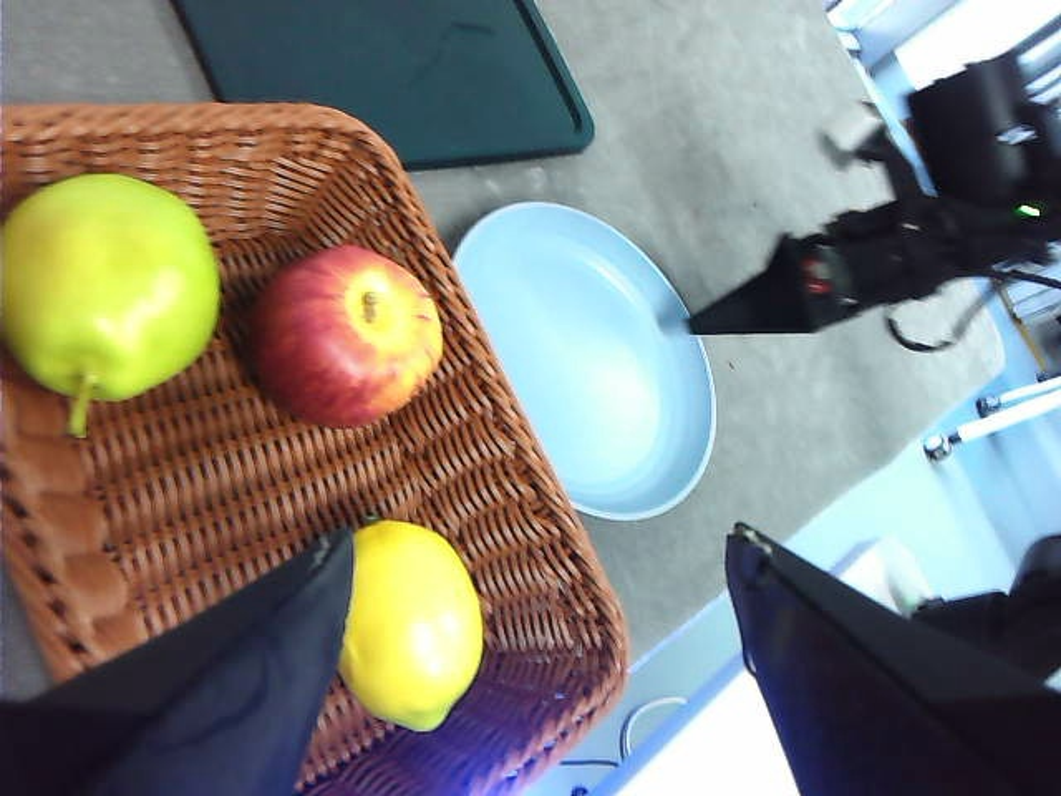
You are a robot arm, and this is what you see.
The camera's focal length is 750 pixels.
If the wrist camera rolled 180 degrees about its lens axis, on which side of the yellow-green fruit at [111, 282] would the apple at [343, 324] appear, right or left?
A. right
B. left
B
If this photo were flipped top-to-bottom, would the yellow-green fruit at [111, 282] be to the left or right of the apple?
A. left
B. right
A
